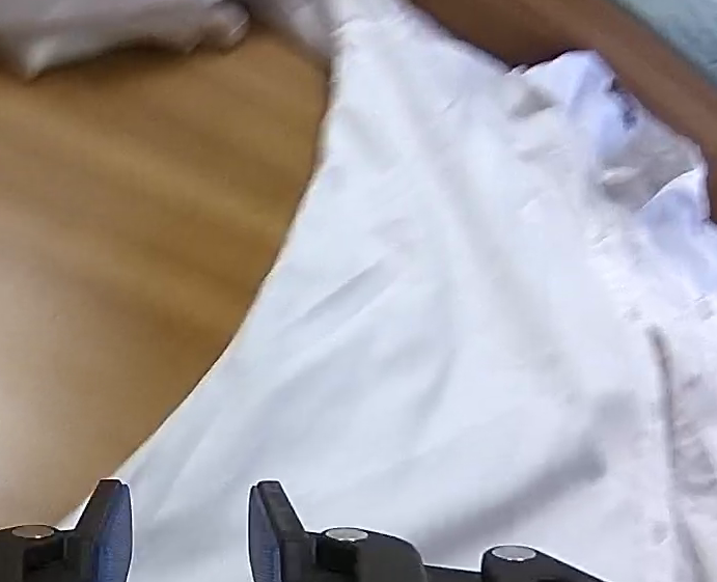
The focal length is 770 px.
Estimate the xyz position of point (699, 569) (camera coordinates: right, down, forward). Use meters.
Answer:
(0.226, 0.171, 0.440)

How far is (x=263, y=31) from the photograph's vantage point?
0.540 meters

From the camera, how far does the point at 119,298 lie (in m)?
0.313

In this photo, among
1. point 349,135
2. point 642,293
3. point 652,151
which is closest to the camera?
point 349,135

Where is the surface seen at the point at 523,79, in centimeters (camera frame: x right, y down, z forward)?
(14.9, -18.3, 65.3)

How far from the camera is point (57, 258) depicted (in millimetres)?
305

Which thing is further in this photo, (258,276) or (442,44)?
(442,44)

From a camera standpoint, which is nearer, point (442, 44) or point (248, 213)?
point (248, 213)

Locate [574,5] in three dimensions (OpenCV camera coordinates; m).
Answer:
(0.230, -0.286, 0.734)

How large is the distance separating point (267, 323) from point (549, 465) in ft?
0.579

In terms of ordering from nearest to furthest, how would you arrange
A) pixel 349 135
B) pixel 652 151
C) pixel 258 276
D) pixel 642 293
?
pixel 258 276 < pixel 349 135 < pixel 642 293 < pixel 652 151

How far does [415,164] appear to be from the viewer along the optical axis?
502 mm

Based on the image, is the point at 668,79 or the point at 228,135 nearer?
the point at 228,135

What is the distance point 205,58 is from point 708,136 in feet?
2.010

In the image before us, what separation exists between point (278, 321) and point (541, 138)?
356 mm

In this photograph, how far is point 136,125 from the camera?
39.3cm

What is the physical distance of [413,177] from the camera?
1.619 ft

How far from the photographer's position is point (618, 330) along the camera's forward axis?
0.541 m

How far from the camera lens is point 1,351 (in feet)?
0.860

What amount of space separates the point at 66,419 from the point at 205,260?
117 millimetres

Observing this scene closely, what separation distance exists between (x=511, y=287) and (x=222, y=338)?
22.5 cm

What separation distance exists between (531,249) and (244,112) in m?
0.221

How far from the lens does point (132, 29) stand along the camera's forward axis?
411 millimetres
